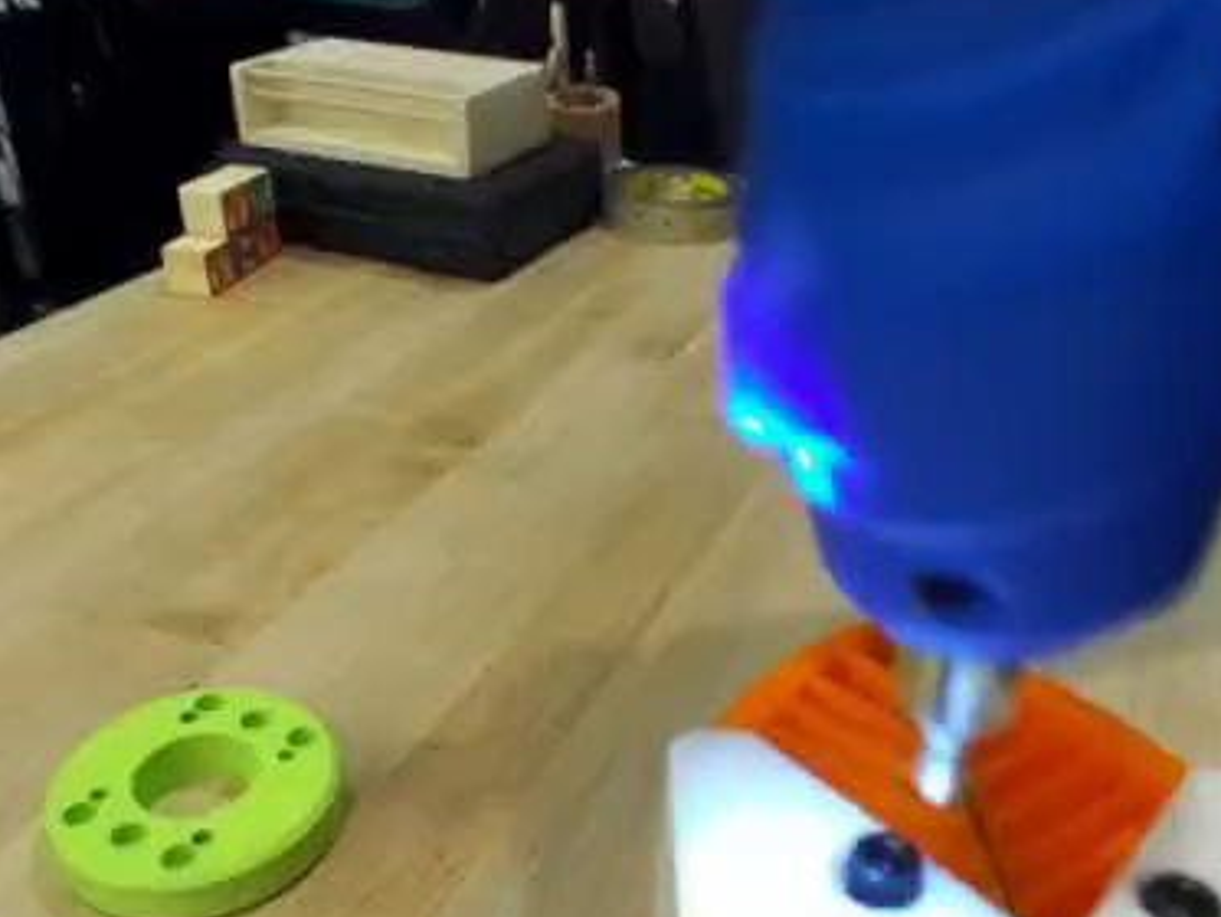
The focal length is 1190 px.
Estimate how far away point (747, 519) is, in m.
0.55
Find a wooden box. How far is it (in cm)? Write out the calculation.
Location: (407, 109)
Opposite edges: (234, 87), (549, 127)
Size in pixels = √((549 − 234)² + (127 − 87)²) = 318 px
Real size ≈ 21.8 cm
Depth = focal length × real size ÷ size in pixels = 1190 × 21.8 ÷ 318 = 81.6 cm
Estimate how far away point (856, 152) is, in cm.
7.7
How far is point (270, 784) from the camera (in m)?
0.37
